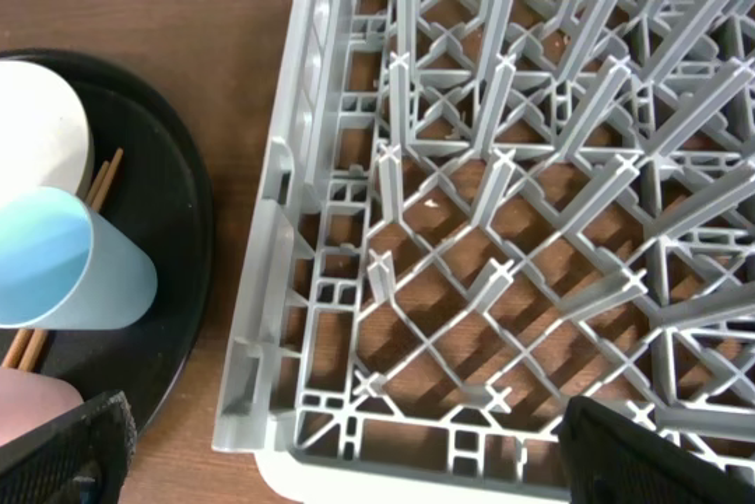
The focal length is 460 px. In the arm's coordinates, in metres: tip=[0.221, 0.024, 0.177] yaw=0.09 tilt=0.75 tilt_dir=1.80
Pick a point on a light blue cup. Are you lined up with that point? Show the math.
Light blue cup: pixel (58, 273)
Spot straight below the gripper: (382, 405)
Offset right in the image ≈ -0.201 m
Offset up in the image ≈ 0.076 m
Image right, in the arm's axes = (cos(yaw), sin(yaw)) = (cos(0.09), sin(0.09)) = (0.996, 0.090)
Image up, in the arm's axes = (-sin(yaw), cos(yaw)) = (-0.090, 0.996)
Move = offset right · image right + offset up · image up = -0.201 · (0.996, 0.090) + 0.076 · (-0.090, 0.996) = (-0.207, 0.058) m
New position = tip + move = (0.221, 0.024) + (-0.207, 0.058) = (0.014, 0.082) m
Distance to move = √((-0.207)² + 0.058²) = 0.215 m
Lined up (within 0.02 m)? 0.215 ≥ 0.02, so no
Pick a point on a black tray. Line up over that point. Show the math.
Black tray: pixel (129, 359)
Spot straight below the gripper: (382, 405)
Offset right in the image ≈ -0.167 m
Offset up in the image ≈ 0.027 m
Image right, in the arm's axes = (cos(yaw), sin(yaw)) = (cos(0.09), sin(0.09)) = (0.996, 0.090)
Image up, in the arm's axes = (-sin(yaw), cos(yaw)) = (-0.090, 0.996)
Move = offset right · image right + offset up · image up = -0.167 · (0.996, 0.090) + 0.027 · (-0.090, 0.996) = (-0.169, 0.012) m
New position = tip + move = (0.221, 0.024) + (-0.169, 0.012) = (0.052, 0.036) m
Distance to move = √((-0.169)² + 0.012²) = 0.169 m
Lined up to begin with (within 0.02 m)? 0.169 ≥ 0.02, so no
